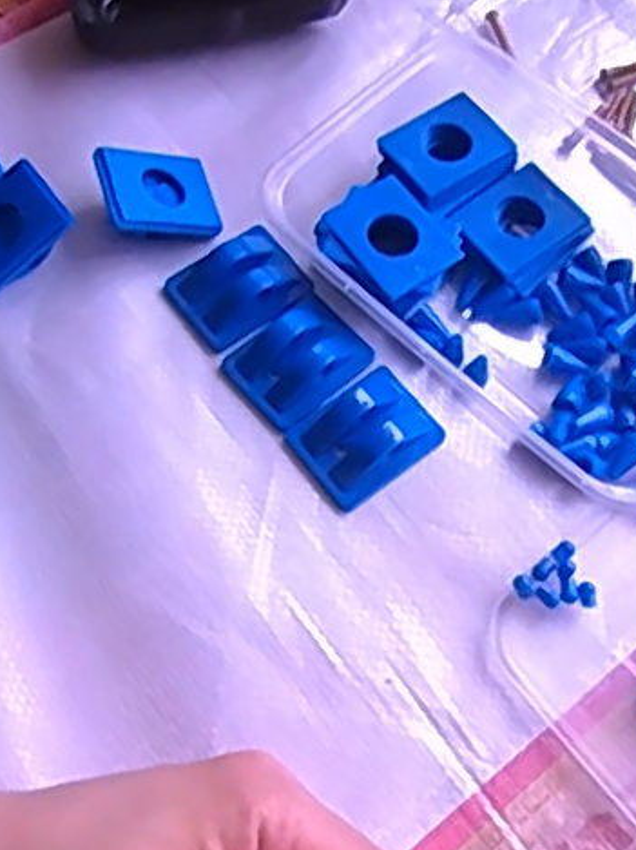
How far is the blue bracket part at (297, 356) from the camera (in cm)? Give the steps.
Edges: (248, 403), (343, 323)
Actual size ≈ 4.2 cm
Apparent size = sqrt((343 - 248)^2 + (403 - 323)^2) = 124 px
Focal length ≈ 1100 px
Distance from the camera = focal length * actual size / apparent size = 1100 * 4.2 / 124 = 37.3 cm
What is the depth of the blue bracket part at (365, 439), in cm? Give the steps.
Edges: (313, 479), (416, 399)
Actual size ≈ 4.3 cm
Apparent size = sqrt((416 - 313)^2 + (479 - 399)^2) = 130 px
Distance from the camera = focal length * actual size / apparent size = 1100 * 4.3 / 130 = 36.4 cm
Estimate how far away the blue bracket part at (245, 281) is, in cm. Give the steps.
Edges: (186, 322), (288, 254)
Actual size ≈ 4.4 cm
Apparent size = sqrt((288 - 186)^2 + (322 - 254)^2) = 123 px
Distance from the camera = focal length * actual size / apparent size = 1100 * 4.4 / 123 = 39.3 cm
